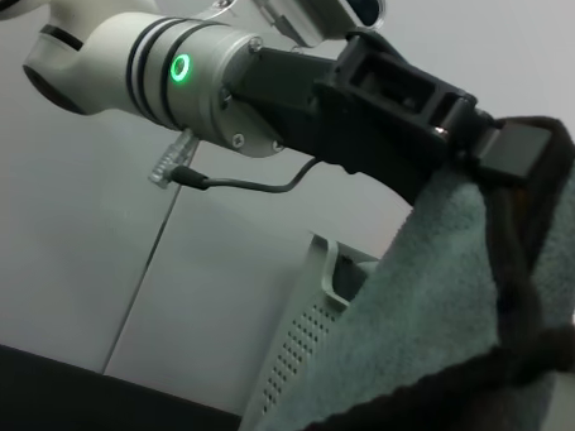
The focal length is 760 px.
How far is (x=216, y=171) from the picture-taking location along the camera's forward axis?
0.687m

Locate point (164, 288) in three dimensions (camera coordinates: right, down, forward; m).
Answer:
(-0.111, 0.067, 0.690)

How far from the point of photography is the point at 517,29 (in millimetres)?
768

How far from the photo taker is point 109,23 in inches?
16.40

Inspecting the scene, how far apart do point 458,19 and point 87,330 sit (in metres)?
0.451

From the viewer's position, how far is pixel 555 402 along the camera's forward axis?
15.93 inches

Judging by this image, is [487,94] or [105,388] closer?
[105,388]

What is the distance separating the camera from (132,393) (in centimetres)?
66.6

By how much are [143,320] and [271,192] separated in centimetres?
16.4

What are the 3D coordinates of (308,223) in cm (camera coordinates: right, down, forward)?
(2.0, 0.7, 72.8)

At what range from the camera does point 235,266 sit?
71.0 centimetres

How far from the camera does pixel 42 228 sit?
0.645 m

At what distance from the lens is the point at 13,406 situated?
53.5cm

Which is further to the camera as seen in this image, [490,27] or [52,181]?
[490,27]

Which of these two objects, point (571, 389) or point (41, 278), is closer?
point (571, 389)

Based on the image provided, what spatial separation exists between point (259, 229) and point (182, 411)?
17.7 centimetres

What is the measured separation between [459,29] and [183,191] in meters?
0.309
